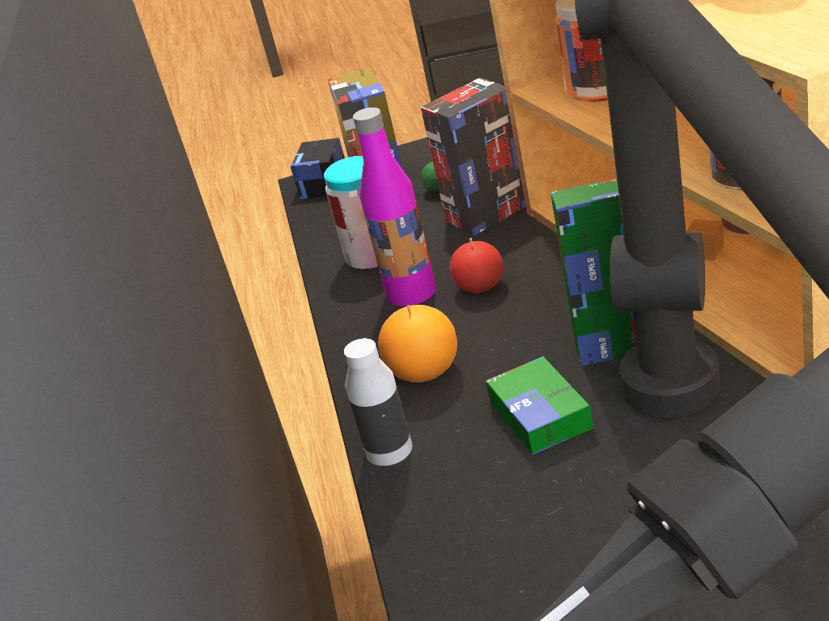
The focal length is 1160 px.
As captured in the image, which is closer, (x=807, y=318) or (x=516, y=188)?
(x=807, y=318)

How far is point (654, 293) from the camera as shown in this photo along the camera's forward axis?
40.18 inches

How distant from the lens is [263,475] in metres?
1.42

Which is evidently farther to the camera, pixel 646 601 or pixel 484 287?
pixel 484 287

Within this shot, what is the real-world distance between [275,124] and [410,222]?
96.72 inches

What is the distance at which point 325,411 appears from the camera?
2.38 meters

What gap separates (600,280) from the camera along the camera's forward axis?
1.13 meters

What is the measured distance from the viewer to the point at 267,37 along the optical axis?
12.872 feet

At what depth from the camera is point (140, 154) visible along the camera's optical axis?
45.58 inches

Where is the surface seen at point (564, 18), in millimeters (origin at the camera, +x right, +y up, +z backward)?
(162, 315, -1249)

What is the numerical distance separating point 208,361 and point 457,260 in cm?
30.1

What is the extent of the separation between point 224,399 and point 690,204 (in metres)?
0.59

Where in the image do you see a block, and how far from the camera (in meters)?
[709, 236], 1.251 meters

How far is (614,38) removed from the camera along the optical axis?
916mm

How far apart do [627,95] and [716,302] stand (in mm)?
344

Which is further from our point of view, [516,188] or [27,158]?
[516,188]

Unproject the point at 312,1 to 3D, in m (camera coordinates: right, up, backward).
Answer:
(-0.403, 1.229, -4.608)

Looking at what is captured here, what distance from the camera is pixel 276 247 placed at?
2998mm
